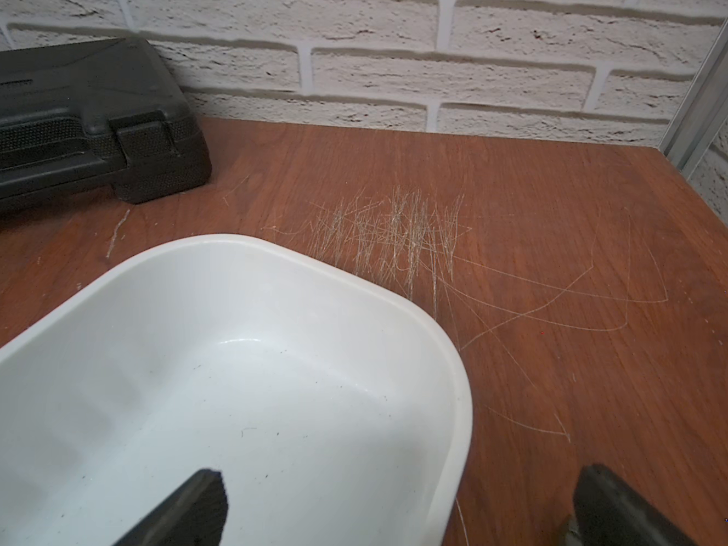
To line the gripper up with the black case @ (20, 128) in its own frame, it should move 26.3 centimeters to the left and 6.1 centimeters up.
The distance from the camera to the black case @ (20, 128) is 25.1 centimeters.
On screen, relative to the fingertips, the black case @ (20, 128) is higher.
